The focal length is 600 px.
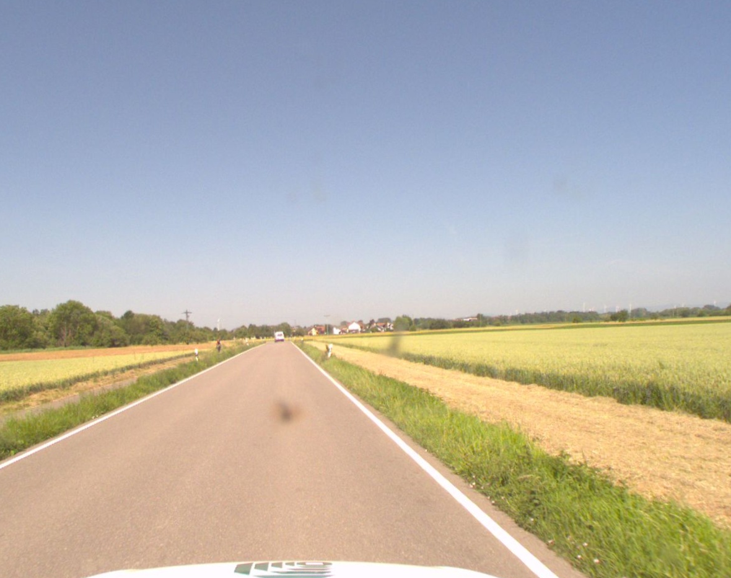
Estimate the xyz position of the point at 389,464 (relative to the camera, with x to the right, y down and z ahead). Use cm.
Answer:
(23, 202, 700)

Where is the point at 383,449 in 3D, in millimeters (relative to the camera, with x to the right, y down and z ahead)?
(172, 2088, 7889)

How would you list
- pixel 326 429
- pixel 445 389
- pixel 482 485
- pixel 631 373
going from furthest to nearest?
pixel 445 389 → pixel 631 373 → pixel 326 429 → pixel 482 485

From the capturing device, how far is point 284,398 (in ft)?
46.8

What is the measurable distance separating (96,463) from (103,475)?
0.92 meters

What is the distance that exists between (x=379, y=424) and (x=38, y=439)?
572 centimetres

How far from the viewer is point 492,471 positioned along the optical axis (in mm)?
5777

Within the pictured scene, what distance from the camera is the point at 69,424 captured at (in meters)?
10.6

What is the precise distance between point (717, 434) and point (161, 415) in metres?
10.3

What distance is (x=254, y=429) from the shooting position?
9.51m

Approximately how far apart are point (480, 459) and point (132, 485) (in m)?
3.71

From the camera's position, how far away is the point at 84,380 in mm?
26066

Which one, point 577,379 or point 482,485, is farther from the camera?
point 577,379

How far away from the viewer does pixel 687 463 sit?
893 cm

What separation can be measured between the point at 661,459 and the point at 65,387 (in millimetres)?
22480

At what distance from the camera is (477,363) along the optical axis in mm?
26058

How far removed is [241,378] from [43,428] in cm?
1177

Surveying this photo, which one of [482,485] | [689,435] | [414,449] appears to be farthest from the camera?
[689,435]

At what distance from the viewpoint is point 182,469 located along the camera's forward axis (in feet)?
21.7

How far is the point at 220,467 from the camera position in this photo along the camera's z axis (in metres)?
6.70

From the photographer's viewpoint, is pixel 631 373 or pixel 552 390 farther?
pixel 552 390

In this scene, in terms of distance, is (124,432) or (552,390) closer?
(124,432)

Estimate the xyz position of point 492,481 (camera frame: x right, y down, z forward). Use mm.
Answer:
(1146, 1796, 5798)
